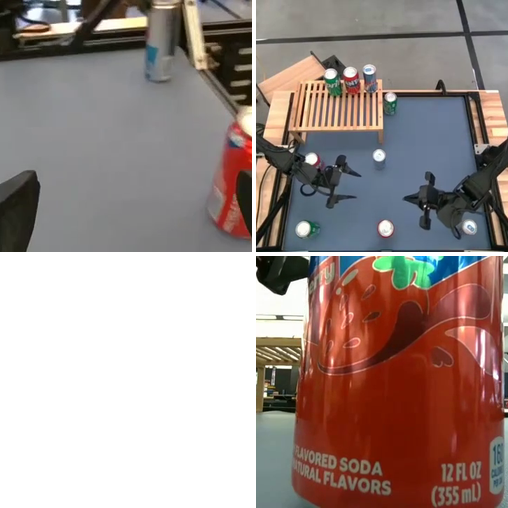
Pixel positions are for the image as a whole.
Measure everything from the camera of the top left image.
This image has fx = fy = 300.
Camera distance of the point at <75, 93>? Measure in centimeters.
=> It's 52.9 cm away.
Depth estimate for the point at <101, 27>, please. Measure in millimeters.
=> Looks like 689 mm.
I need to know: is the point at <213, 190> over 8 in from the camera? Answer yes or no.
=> yes
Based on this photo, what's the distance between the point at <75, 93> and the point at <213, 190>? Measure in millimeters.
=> It's about 312 mm.
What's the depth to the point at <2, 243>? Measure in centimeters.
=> Somewhere near 7.7 cm.
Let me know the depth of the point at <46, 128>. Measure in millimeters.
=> It's roughly 450 mm from the lens.
